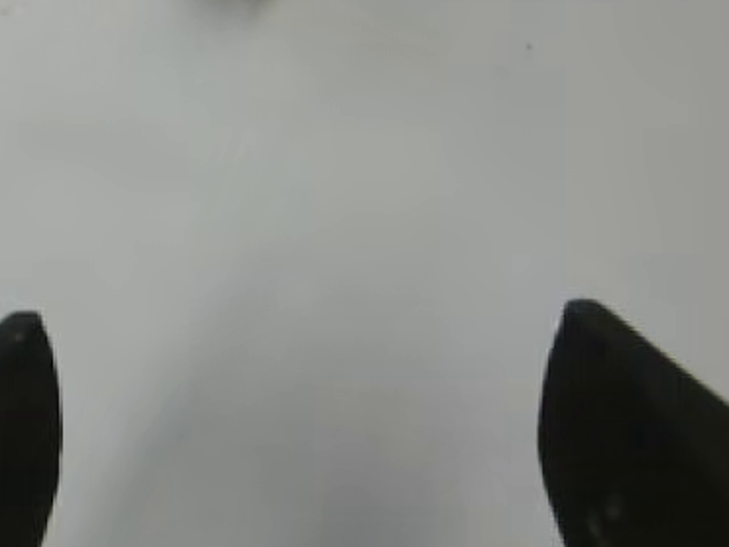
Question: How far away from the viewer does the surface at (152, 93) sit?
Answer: approximately 12.8 in

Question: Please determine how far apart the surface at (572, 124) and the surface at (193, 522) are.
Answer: approximately 7.9 in

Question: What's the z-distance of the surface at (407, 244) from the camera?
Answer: approximately 13.9 in

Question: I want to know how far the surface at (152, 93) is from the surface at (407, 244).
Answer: approximately 4.2 in

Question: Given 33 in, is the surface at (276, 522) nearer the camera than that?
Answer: yep

